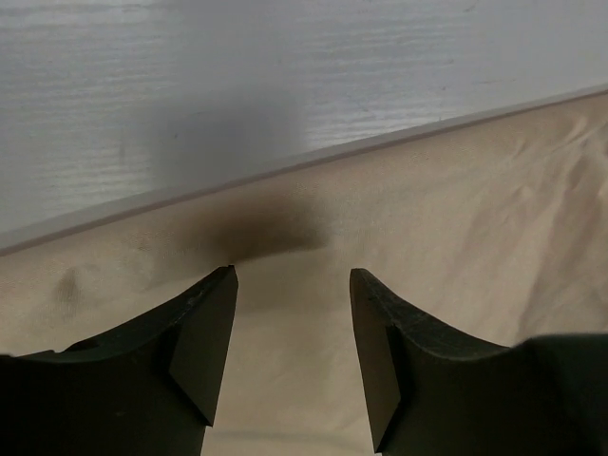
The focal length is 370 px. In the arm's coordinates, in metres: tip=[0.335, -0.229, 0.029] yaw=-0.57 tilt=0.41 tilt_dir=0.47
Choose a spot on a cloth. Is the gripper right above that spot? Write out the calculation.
Cloth: at (480, 220)
Spot straight below the gripper: (285, 253)
Offset right in the image ≈ 0.092 m
Offset up in the image ≈ 0.006 m
Image right, in the arm's axes = (cos(yaw), sin(yaw)) = (cos(-0.57), sin(-0.57)) = (0.842, -0.540)
Image up, in the arm's axes = (-sin(yaw), cos(yaw)) = (0.540, 0.842)
Move = offset right * image right + offset up * image up = 0.092 * (0.842, -0.540) + 0.006 * (0.540, 0.842) = (0.081, -0.045) m
New position = tip + move = (0.335, -0.229) + (0.081, -0.045) = (0.416, -0.274) m
Length of the move = sqrt(0.081^2 + (-0.045)^2) = 0.093 m
Lined up (within 0.02 m)? 0.093 >= 0.02, so no
